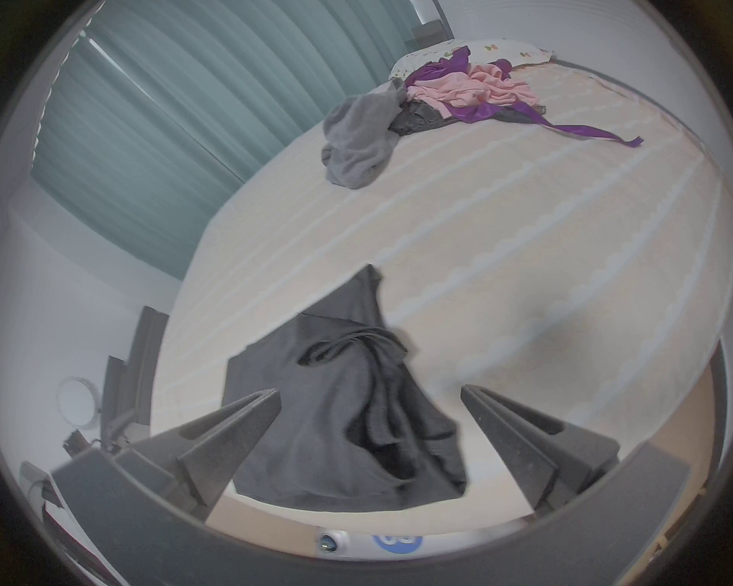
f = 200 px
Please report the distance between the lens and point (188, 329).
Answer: 19.7 inches
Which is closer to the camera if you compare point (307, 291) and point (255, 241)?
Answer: point (307, 291)
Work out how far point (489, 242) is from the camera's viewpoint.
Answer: 7.0 inches
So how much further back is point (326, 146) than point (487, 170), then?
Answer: 7.9 inches
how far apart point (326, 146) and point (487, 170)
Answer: 15.0 inches
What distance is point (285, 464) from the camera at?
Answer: 6.3 inches
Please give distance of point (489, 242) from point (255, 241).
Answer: 19.8 inches
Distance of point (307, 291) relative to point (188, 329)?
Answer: 21.7 inches
